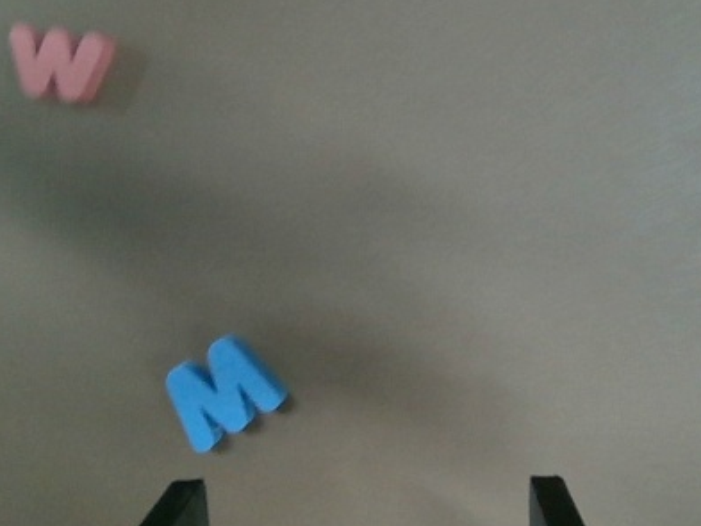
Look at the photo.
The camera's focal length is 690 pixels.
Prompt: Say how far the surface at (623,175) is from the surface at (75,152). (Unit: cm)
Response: 19.6

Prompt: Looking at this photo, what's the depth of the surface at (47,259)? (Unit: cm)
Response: 27.0

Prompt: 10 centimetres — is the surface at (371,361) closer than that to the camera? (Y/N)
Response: N.

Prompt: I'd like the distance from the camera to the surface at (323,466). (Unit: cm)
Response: 25.2

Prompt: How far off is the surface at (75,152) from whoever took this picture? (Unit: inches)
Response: 10.4

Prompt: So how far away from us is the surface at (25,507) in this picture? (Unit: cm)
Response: 28.3

